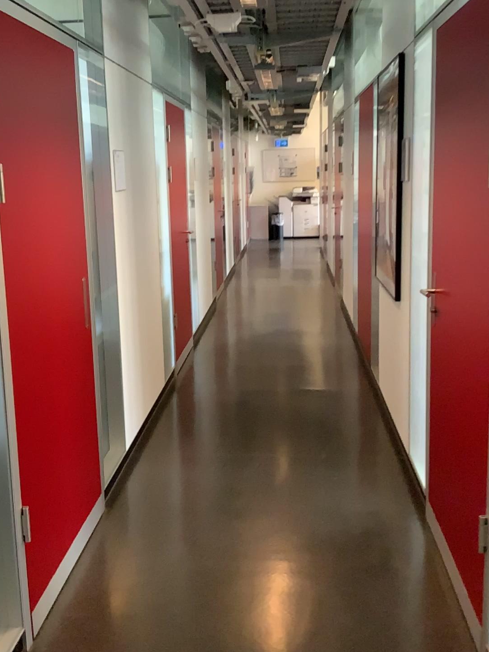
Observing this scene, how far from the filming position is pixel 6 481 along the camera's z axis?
2.32m

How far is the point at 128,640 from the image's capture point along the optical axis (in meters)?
2.51

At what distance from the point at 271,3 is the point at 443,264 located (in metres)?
1.42

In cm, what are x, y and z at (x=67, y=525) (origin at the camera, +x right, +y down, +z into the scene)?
(-72, 81, 295)

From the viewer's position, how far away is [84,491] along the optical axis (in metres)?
3.12

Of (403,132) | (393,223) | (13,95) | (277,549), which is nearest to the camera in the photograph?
(13,95)

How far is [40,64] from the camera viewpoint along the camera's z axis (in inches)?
102

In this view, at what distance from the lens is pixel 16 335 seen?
2390 mm

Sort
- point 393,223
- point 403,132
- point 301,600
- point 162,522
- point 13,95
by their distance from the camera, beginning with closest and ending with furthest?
1. point 13,95
2. point 301,600
3. point 162,522
4. point 403,132
5. point 393,223

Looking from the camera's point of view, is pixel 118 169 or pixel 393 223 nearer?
pixel 118 169

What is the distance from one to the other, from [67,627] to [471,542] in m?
1.42

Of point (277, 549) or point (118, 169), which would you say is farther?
point (118, 169)

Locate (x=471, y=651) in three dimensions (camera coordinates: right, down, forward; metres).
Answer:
(0.74, 1.06, 2.45)

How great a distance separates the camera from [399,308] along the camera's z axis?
13.0 ft

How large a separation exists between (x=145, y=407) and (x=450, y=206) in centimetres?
256

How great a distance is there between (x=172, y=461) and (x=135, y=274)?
3.56ft

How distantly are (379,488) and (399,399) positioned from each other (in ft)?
2.22

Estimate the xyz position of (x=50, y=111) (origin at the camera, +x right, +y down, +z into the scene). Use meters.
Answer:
(-0.75, -0.83, 2.72)

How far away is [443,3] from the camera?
2.65 m

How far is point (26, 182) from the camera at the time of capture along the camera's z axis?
2.48 metres

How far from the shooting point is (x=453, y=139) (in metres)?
2.60

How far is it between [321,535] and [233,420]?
1.56 metres

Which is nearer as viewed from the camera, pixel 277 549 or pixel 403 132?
pixel 277 549
